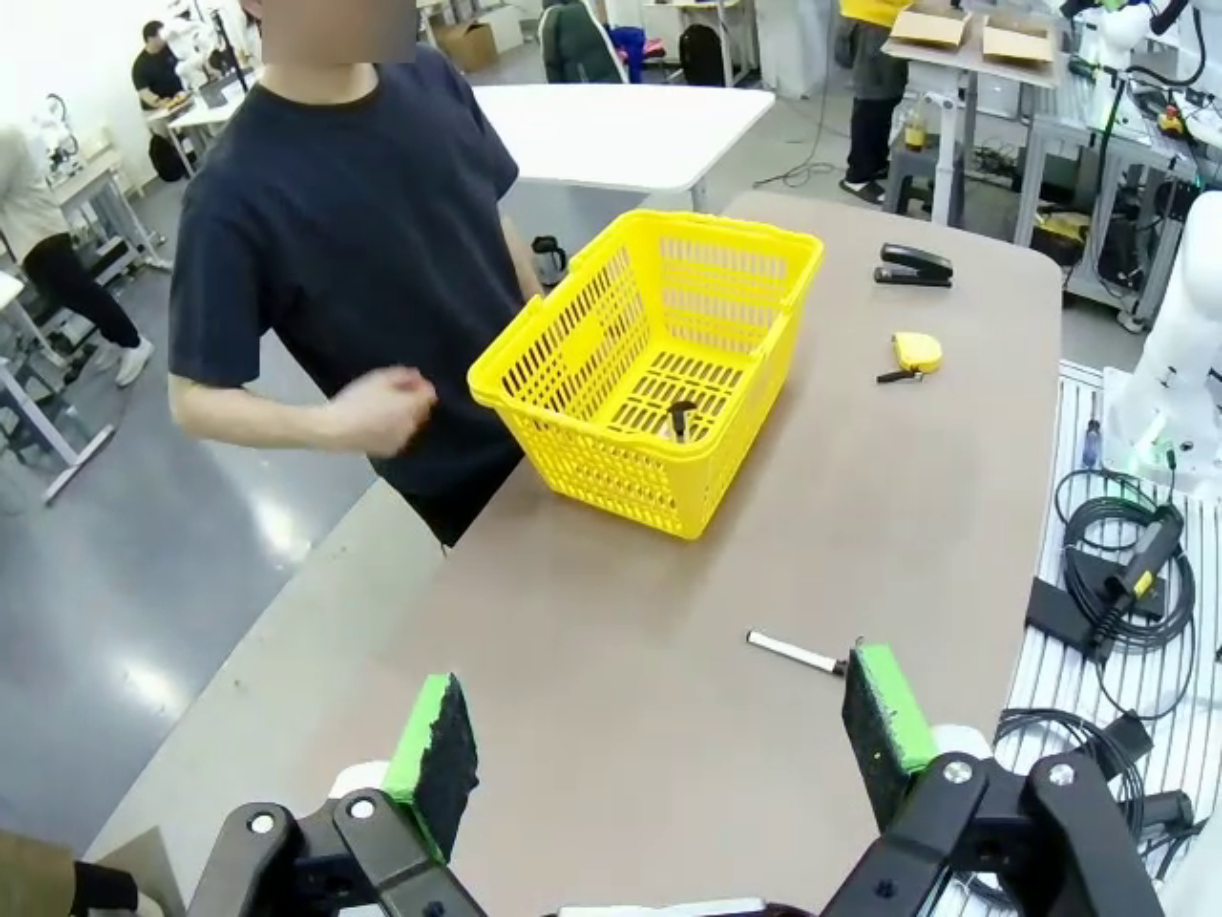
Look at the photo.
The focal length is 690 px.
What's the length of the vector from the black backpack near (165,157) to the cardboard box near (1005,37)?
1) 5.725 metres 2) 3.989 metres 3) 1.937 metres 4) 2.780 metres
1) 5.725 metres
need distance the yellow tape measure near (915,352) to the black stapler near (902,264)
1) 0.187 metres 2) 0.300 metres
1) 0.187 metres
